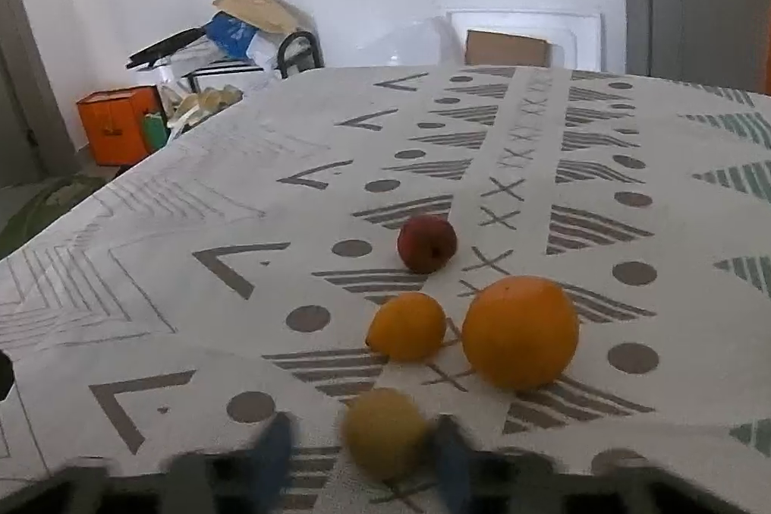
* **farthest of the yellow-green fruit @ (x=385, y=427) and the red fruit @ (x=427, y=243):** the red fruit
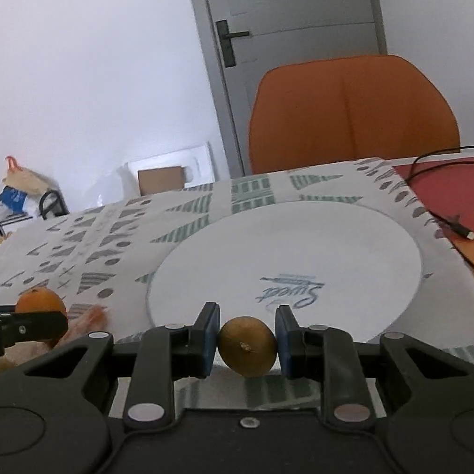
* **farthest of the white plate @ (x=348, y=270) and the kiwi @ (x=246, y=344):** the white plate
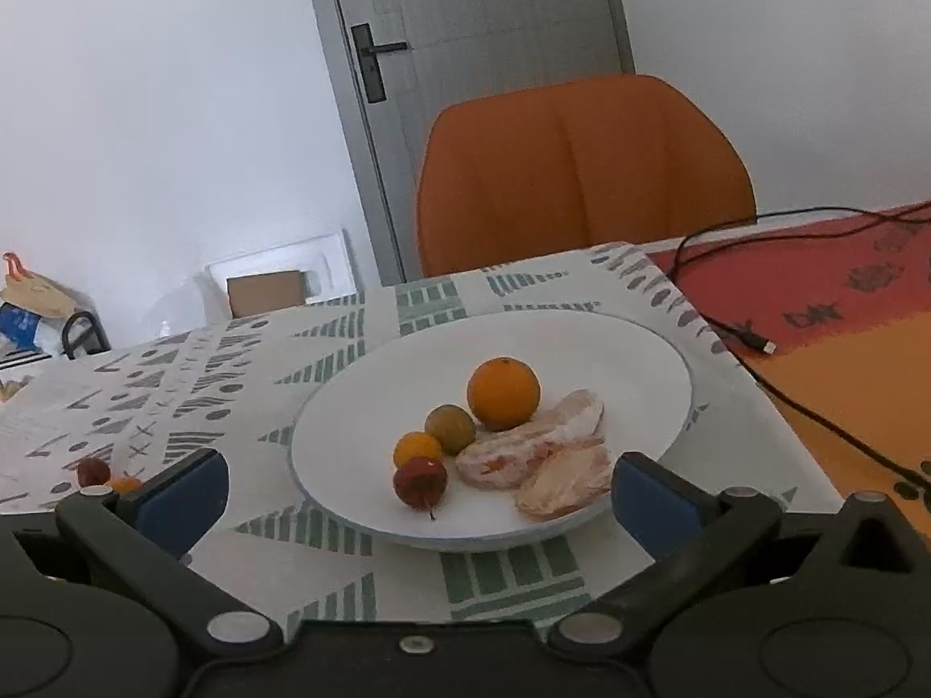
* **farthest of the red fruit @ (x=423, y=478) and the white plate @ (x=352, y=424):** the white plate
